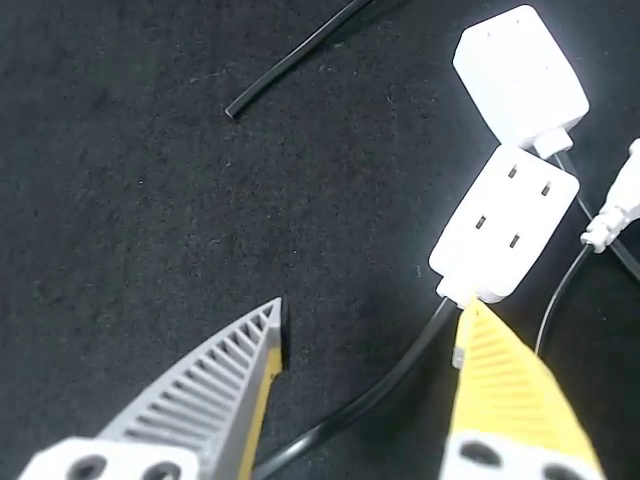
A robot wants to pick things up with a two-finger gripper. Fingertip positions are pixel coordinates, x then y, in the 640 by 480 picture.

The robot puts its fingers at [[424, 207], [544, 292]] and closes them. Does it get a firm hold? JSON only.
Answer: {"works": true}

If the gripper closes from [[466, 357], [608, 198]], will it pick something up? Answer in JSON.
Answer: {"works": false, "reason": "slips"}

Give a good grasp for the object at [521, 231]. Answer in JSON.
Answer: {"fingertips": [[419, 213], [552, 290]]}

